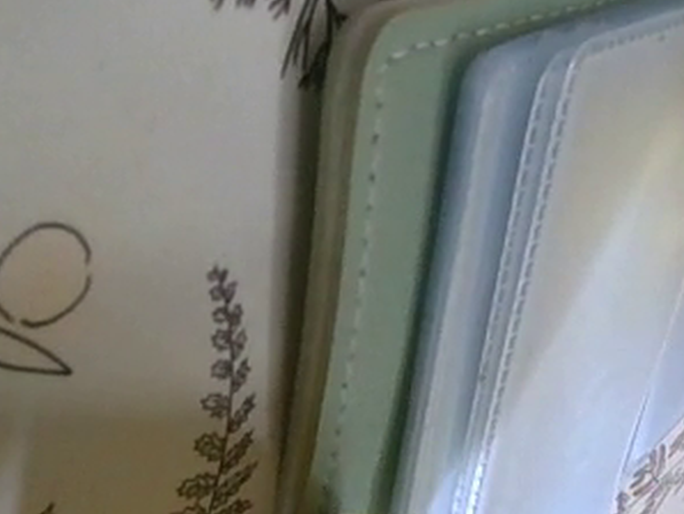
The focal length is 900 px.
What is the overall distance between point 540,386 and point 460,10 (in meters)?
0.05

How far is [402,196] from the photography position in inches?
3.09

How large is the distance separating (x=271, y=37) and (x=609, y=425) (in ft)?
0.33

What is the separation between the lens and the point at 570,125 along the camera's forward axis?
0.09 metres

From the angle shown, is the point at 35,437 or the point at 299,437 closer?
the point at 35,437

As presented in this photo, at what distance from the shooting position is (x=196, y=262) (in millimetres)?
67

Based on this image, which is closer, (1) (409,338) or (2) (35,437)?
(2) (35,437)

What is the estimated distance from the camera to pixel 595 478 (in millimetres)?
145

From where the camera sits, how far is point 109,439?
6.7 centimetres

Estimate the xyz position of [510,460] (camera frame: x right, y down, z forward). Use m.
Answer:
(0.021, 0.026, 0.114)

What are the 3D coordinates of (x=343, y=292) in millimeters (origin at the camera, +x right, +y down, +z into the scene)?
(0, 3, 77)

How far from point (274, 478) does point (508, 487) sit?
42 mm

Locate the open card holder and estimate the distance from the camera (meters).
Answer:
(372, 265), 0.079 meters

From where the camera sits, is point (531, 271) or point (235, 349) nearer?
point (235, 349)

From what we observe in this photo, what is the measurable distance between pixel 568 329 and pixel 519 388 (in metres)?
0.01

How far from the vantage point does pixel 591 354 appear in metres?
0.12

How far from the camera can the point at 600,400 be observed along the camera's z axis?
13.2cm

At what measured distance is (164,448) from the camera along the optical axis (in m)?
0.07
